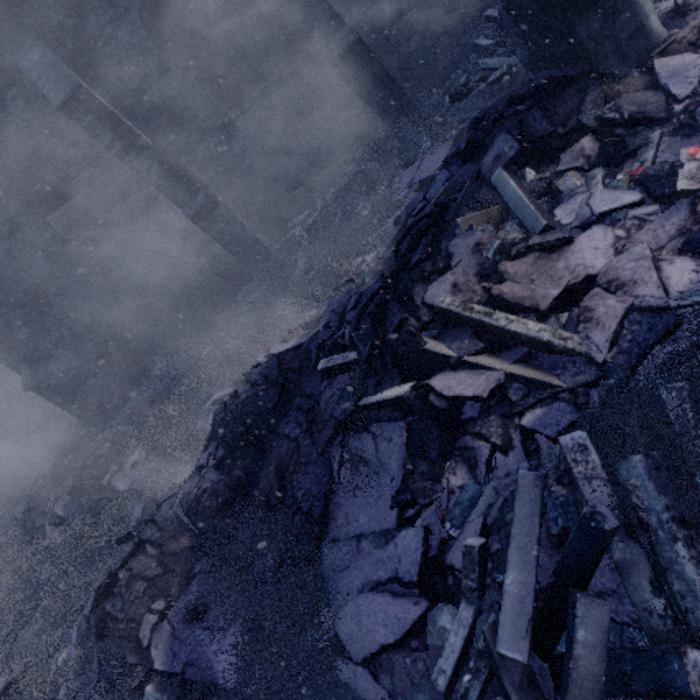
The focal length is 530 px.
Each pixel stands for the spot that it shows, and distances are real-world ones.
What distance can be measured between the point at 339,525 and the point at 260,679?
1.40 meters

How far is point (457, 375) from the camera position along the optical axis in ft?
16.2

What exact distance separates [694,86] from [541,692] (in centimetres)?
597

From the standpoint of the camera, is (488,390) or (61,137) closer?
(488,390)

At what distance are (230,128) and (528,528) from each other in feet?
33.8

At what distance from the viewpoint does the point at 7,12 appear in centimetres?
926

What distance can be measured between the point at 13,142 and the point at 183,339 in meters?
5.34

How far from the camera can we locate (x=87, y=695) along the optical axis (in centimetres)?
610

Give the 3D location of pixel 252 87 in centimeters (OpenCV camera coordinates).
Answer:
(-215, -581, 1121)

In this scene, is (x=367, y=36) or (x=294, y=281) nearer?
(x=294, y=281)

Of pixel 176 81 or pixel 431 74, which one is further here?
pixel 431 74

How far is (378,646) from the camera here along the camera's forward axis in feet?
13.7

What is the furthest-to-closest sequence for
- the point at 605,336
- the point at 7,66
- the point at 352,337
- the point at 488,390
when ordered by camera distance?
1. the point at 7,66
2. the point at 352,337
3. the point at 488,390
4. the point at 605,336

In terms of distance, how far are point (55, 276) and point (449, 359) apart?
32.9 ft

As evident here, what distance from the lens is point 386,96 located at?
1033 cm

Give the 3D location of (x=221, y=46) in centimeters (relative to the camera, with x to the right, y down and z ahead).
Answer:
(-273, -645, 1070)

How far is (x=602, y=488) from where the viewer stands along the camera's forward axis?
3.43 meters

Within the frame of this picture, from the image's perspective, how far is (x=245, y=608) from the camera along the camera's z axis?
5474 millimetres

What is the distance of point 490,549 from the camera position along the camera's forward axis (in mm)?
4099

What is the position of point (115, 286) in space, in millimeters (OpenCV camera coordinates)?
(-5350, -1486, 11989)

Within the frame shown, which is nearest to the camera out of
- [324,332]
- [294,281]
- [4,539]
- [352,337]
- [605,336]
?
[605,336]

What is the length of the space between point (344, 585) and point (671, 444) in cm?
289

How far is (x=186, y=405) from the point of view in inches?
388
